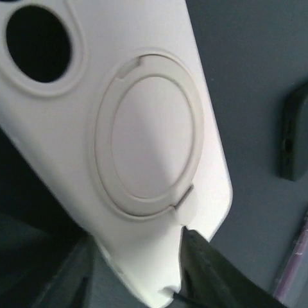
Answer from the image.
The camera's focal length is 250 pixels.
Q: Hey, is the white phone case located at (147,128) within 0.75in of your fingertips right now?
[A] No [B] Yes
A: A
